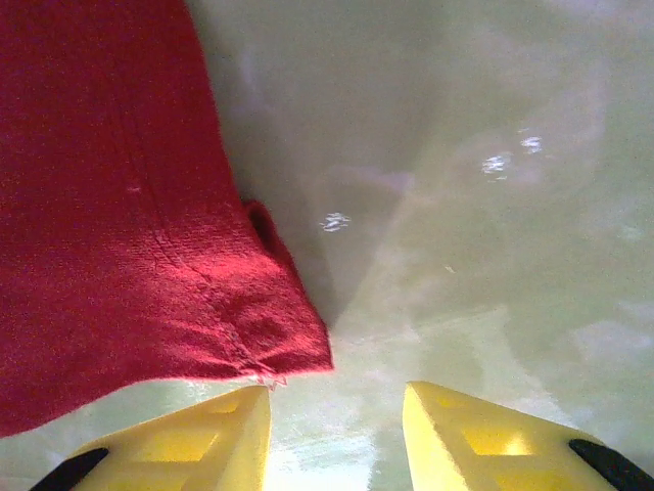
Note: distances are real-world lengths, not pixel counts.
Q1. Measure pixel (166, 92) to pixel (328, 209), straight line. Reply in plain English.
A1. About 4.2 cm.

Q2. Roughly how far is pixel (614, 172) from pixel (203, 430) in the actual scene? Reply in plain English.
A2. Roughly 9.7 cm.

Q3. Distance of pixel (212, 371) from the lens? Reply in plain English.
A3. Looks like 12.2 cm.

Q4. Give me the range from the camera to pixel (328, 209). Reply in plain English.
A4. I'd say 9.4 cm.

